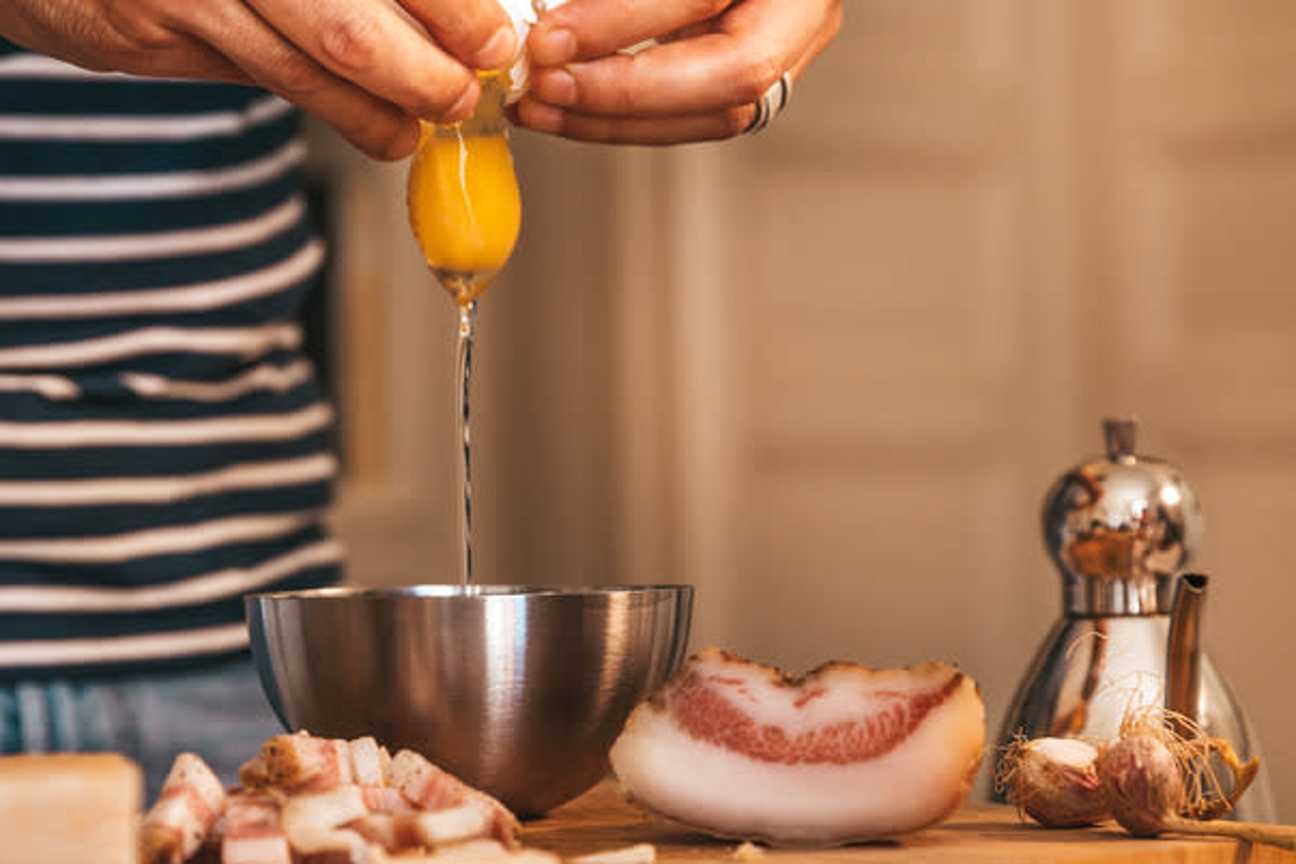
### Let me know the length of the stainless steel bowl @ 476,675. Use a full sentence.
In real life, the stainless steel bowl @ 476,675 is about 144 millimetres long.

### Work out how far the silver pepper grinder @ 1129,613 is from the camera's viewpoint. Use a full sentence.
The silver pepper grinder @ 1129,613 sits 1037 millimetres from the camera.

### The silver pepper grinder @ 1129,613 length? Use a full sentence.
Tip to tip, the silver pepper grinder @ 1129,613 measures about 156 millimetres.

### What's the camera depth reading for the stainless steel bowl @ 476,675? Use a full sentence.
The depth at the stainless steel bowl @ 476,675 is 953 millimetres.

